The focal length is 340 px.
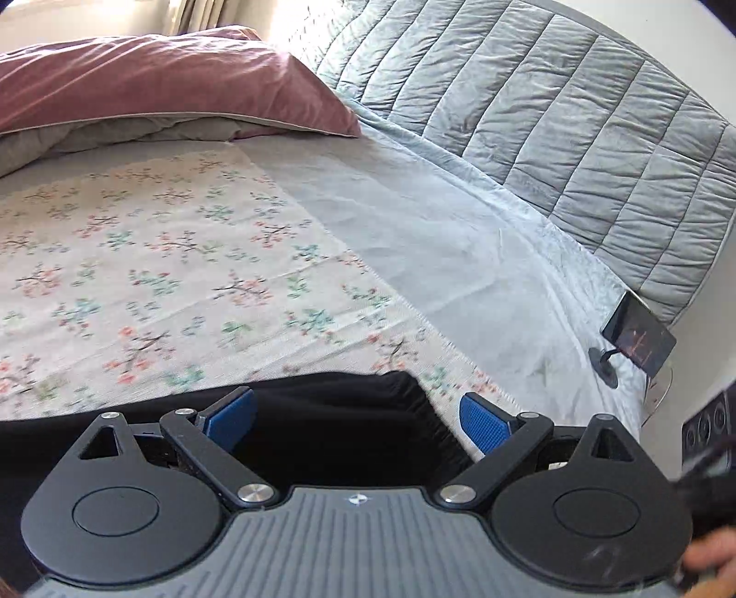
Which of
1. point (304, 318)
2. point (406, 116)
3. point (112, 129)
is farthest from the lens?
point (406, 116)

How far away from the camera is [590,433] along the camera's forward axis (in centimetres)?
7.5

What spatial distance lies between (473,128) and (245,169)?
597 millimetres

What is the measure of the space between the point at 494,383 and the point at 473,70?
2.736ft

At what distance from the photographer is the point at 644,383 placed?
0.44 metres

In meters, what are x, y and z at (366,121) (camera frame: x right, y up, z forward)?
(0.026, 0.575, 0.899)

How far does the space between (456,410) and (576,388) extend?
0.685ft

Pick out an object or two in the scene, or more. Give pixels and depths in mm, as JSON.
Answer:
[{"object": "pink pillow", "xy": [161, 88], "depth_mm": 400}, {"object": "pants", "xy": [330, 422], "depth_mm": 192}, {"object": "pale blue bedsheet", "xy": [436, 238], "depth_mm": 515}, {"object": "stand", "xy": [637, 338], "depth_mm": 366}, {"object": "floral cloth", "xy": [161, 275], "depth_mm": 278}, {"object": "grey quilted headboard", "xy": [576, 129], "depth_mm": 584}]

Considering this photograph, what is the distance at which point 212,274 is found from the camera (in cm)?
30.1

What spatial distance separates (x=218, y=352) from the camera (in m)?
0.25

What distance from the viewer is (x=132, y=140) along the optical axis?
1.466ft

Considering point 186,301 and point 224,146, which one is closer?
point 186,301

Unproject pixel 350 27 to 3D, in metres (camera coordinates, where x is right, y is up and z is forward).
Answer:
(-0.029, 1.036, 0.907)

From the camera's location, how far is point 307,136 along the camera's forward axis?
68.3 centimetres

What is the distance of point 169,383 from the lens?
0.21m

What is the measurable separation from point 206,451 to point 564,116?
2.926 ft

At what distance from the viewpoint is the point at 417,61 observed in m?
0.79

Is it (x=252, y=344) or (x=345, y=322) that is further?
(x=345, y=322)
